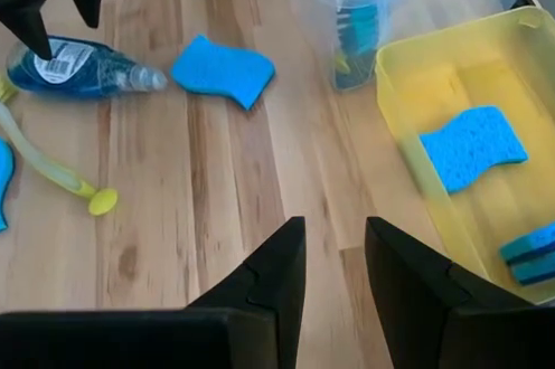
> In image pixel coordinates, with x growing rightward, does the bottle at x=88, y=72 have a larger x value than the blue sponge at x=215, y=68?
no
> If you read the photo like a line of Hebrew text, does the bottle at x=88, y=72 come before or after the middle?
after
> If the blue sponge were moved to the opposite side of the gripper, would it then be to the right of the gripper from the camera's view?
yes
